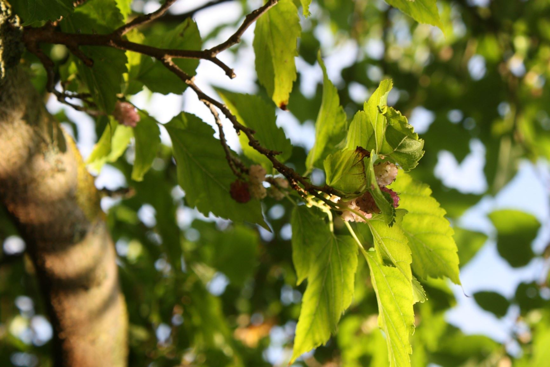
camera-to-brown branch at [251, 139] distance: 15 inches.
the green leaf at [325, 291] distance to camera: 16 inches.
camera range to point [53, 234]: 18 inches.
lens-to-blurred leaf at [326, 123] distance: 16 inches.
measured distance the green leaf at [325, 291] to the brown branch at [251, 139]: 4 inches.
point [141, 128] minus the unripe white mulberry at [352, 214] depth: 4 inches.
point-to-point distance the unripe white mulberry at [352, 214]–the blurred leaf at [326, 123]: 3 inches.
